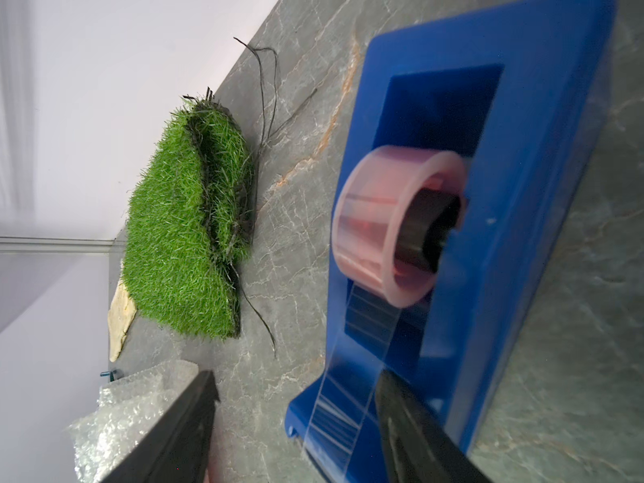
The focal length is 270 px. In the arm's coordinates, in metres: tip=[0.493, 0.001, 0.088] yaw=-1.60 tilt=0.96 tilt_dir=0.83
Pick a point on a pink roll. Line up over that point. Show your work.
Pink roll: at (377, 221)
Where the gripper would land: (341, 370)
Gap right in the image ≈ 0.037 m
Gap up in the image ≈ 0.051 m
Image right, in the arm's axes = (cos(yaw), sin(yaw)) = (cos(-1.60), sin(-1.60)) = (-0.029, -1.000)
Image up, in the arm's axes = (-sin(yaw), cos(yaw)) = (1.000, -0.029)
Move = gap right · image right + gap up · image up = 0.037 · (-0.029, -1.000) + 0.051 · (1.000, -0.029) = (0.050, -0.038) m
New position = tip + move = (0.493, 0.001) + (0.050, -0.038) = (0.543, -0.037) m
Distance to move = √(0.050² + (-0.038)²) = 0.063 m
Lined up before the move (within 0.02 m)? 0.063 ≥ 0.02, so no
